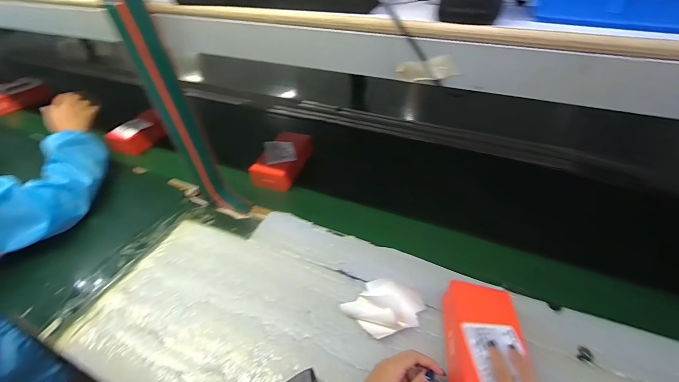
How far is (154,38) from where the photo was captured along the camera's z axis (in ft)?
1.49

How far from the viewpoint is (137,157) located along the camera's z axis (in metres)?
0.82

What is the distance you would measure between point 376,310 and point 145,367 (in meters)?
0.37

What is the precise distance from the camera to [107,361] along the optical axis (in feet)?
1.51

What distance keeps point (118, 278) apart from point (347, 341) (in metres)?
0.46

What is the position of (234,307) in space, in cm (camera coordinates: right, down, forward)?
(-18.7, 20.8, 51.8)

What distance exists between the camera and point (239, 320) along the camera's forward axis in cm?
50.0

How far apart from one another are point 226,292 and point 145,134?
2.035 ft

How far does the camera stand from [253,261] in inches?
22.75

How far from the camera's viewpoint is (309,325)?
49.5 centimetres

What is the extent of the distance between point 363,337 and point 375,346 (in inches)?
0.93

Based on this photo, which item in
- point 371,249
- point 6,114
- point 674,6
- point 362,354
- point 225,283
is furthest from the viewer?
point 6,114

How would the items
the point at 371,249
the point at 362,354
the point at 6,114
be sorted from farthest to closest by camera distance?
the point at 6,114, the point at 371,249, the point at 362,354

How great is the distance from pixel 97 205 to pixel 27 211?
0.504 ft

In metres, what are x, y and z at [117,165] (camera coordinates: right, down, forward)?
(-0.599, -0.068, 0.786)

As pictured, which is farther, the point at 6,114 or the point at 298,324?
the point at 6,114

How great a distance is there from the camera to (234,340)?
477 mm

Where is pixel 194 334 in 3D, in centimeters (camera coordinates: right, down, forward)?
(-24.3, 24.0, 48.8)

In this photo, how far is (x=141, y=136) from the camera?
2.877 ft

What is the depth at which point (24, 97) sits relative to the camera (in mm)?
1119

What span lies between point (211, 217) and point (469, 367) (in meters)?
0.58

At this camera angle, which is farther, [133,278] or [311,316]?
[133,278]

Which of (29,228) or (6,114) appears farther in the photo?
(6,114)
